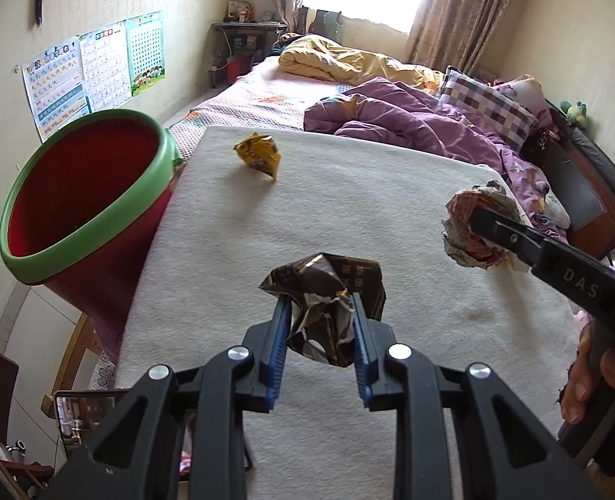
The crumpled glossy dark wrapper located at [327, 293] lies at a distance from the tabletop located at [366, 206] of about 20.4 cm.
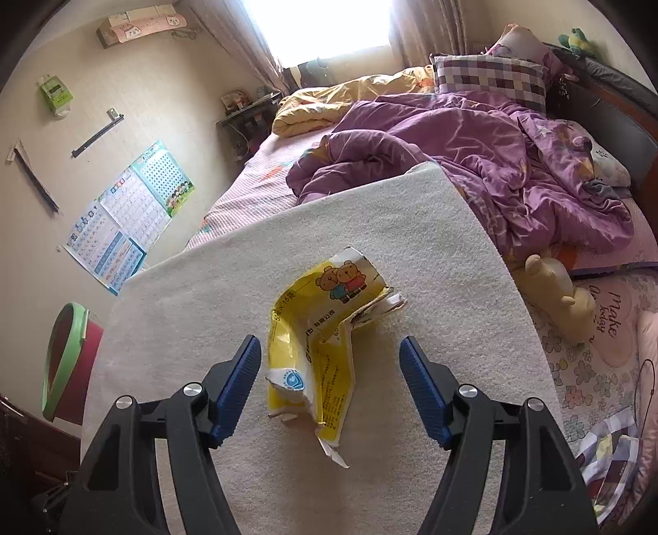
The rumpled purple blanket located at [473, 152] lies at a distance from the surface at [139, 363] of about 91.1 cm.
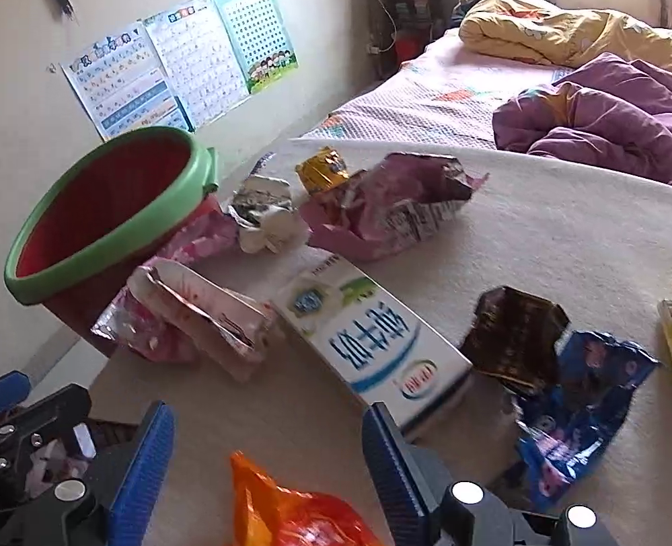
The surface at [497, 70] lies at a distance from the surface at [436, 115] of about 47.1 cm.
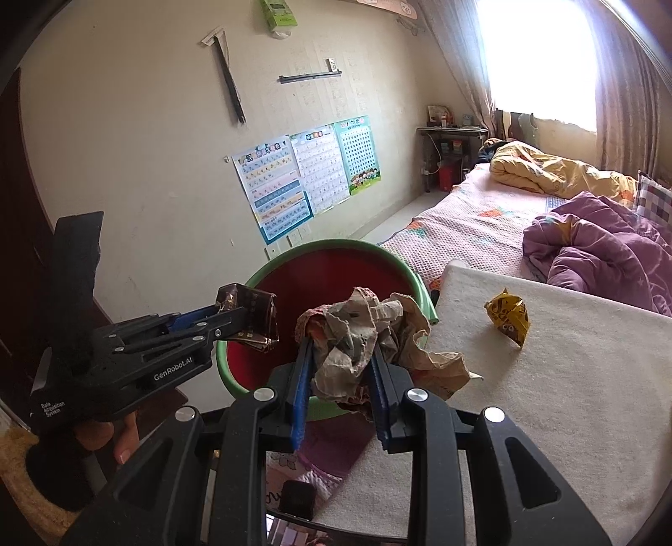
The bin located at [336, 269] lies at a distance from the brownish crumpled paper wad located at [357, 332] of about 25.9 cm.
